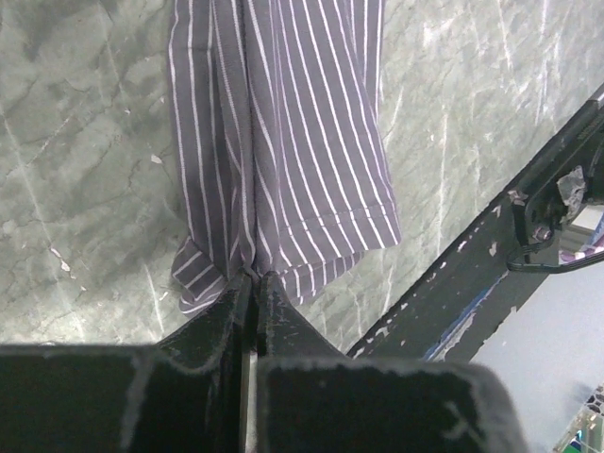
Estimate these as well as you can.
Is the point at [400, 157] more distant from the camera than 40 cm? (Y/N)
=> N
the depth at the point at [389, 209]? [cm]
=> About 20.0 cm.
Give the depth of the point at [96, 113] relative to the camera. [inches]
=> About 5.1 in.
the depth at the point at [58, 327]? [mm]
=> About 143 mm from the camera.
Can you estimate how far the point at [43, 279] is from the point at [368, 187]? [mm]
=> ~138 mm
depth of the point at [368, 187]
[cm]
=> Depth: 19.1 cm.
